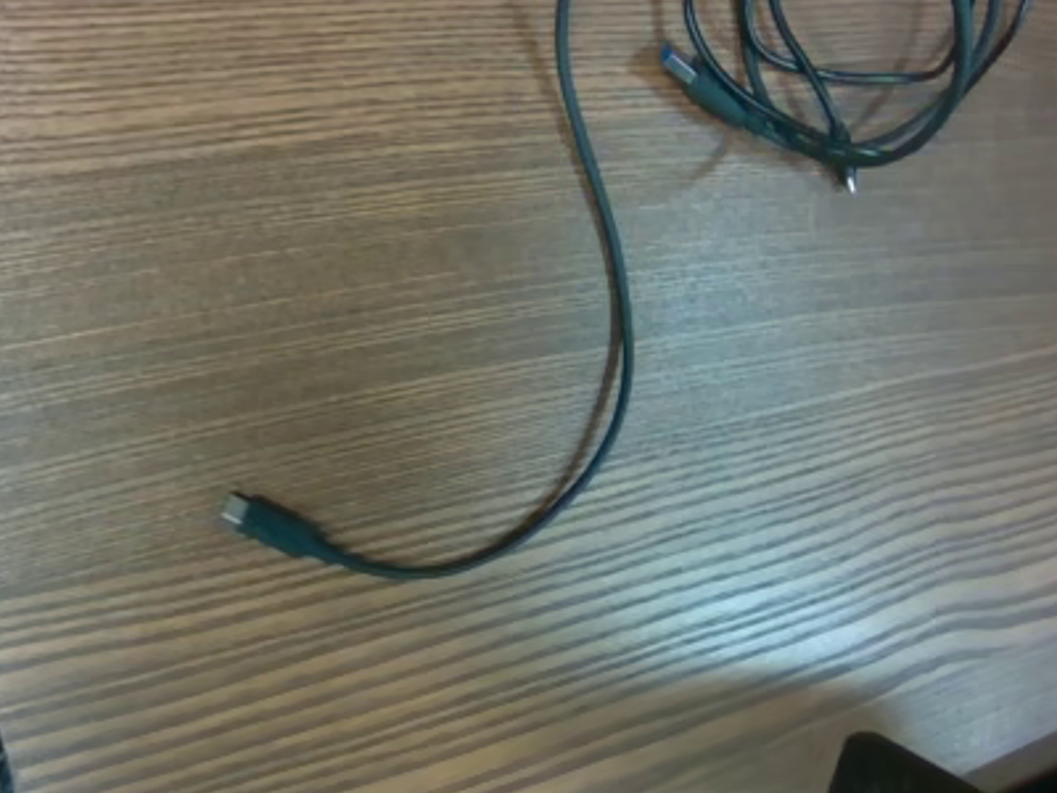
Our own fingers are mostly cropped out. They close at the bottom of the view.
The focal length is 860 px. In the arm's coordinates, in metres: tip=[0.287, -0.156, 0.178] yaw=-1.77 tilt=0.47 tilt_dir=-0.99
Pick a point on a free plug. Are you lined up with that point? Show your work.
Free plug: at (260, 524)
Where the gripper would land: (225, 493)
Gap right in the image ≈ 0.010 m
Gap up in the image ≈ -0.009 m
Image right, in the arm's axes = (cos(yaw), sin(yaw)) = (cos(-1.77), sin(-1.77)) = (-0.198, -0.980)
Image up, in the arm's axes = (-sin(yaw), cos(yaw)) = (0.980, -0.198)
Move = gap right × image right + gap up × image up = 0.010 × (-0.198, -0.980) + (-0.009) × (0.980, -0.198) = (-0.011, -0.008) m
Target = tip + move = (0.287, -0.156) + (-0.011, -0.008) = (0.276, -0.164) m
Length of the move = √((-0.011)² + (-0.008)²) = 0.014 m
Lined up (within 0.02 m)? 0.014 < 0.02, so yes
